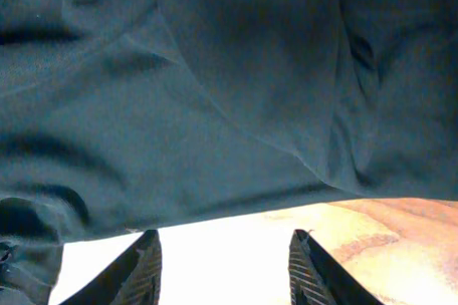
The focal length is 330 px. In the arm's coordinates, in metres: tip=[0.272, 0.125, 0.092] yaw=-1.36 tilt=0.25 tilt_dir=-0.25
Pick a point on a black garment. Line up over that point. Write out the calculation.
Black garment: pixel (156, 91)
Where the gripper would land: (206, 158)
Error right in the picture ≈ -0.028 m
Error up in the picture ≈ 0.041 m
Picture right, in the arm's axes = (cos(yaw), sin(yaw)) = (cos(-1.36), sin(-1.36)) = (0.209, -0.978)
Picture up, in the arm's axes = (-sin(yaw), cos(yaw)) = (0.978, 0.209)
Move = error right × picture right + error up × picture up = -0.028 × (0.209, -0.978) + 0.041 × (0.978, 0.209) = (0.034, 0.036) m
Goal = tip + move = (0.272, 0.125) + (0.034, 0.036) = (0.306, 0.161) m
Length of the move = √(0.034² + 0.036²) = 0.050 m
Lined up already (within 0.02 m)? 0.050 ≥ 0.02, so no
